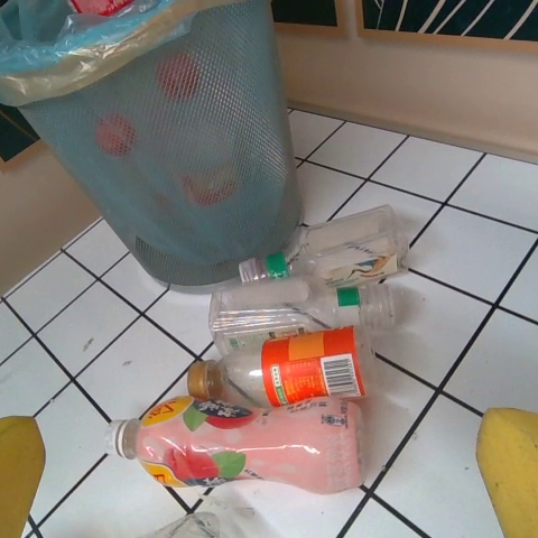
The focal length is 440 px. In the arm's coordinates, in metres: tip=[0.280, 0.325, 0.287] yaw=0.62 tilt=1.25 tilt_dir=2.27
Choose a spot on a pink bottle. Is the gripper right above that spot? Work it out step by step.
Pink bottle: at (248, 443)
Where the gripper would land: below the image
Error right in the image ≈ -0.058 m
Error up in the image ≈ 0.091 m
Image right, in the arm's axes = (cos(yaw), sin(yaw)) = (cos(0.62), sin(0.62)) = (0.814, 0.581)
Image up, in the arm's axes = (-sin(yaw), cos(yaw)) = (-0.581, 0.814)
Move = error right × image right + error up × image up = -0.058 × (0.814, 0.581) + 0.091 × (-0.581, 0.814) = (-0.100, 0.040) m
Goal = tip + move = (0.280, 0.325) + (-0.100, 0.040) = (0.180, 0.365) m
Length of the move = √((-0.100)² + 0.040²) = 0.108 m
Lined up (within 0.02 m)? 0.108 ≥ 0.02, so no
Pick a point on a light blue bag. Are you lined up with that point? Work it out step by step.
Light blue bag: at (24, 50)
Where the gripper would land: below the image
Error right in the image ≈ -0.142 m
Error up in the image ≈ 0.259 m
Image right, in the arm's axes = (cos(yaw), sin(yaw)) = (cos(0.62), sin(0.62)) = (0.814, 0.581)
Image up, in the arm's axes = (-sin(yaw), cos(yaw)) = (-0.581, 0.814)
Move = error right × image right + error up × image up = -0.142 × (0.814, 0.581) + 0.259 × (-0.581, 0.814) = (-0.266, 0.128) m
Goal = tip + move = (0.280, 0.325) + (-0.266, 0.128) = (0.014, 0.453) m
Length of the move = √((-0.266)² + 0.128²) = 0.295 m
Lined up (within 0.02 m)? 0.295 ≥ 0.02, so no
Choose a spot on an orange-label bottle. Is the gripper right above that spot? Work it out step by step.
Orange-label bottle: at (298, 368)
Where the gripper would land: below the image
Error right in the image ≈ -0.017 m
Error up in the image ≈ 0.147 m
Image right, in the arm's axes = (cos(yaw), sin(yaw)) = (cos(0.62), sin(0.62)) = (0.814, 0.581)
Image up, in the arm's axes = (-sin(yaw), cos(yaw)) = (-0.581, 0.814)
Move = error right × image right + error up × image up = -0.017 × (0.814, 0.581) + 0.147 × (-0.581, 0.814) = (-0.099, 0.110) m
Goal = tip + move = (0.280, 0.325) + (-0.099, 0.110) = (0.181, 0.435) m
Length of the move = √((-0.099)² + 0.110²) = 0.148 m
Lined up (within 0.02 m)? 0.148 ≥ 0.02, so no
